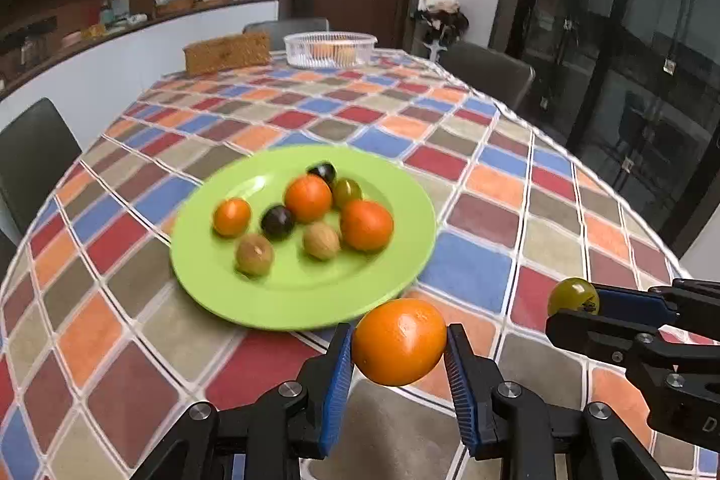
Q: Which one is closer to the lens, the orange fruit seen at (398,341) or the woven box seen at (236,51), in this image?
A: orange fruit
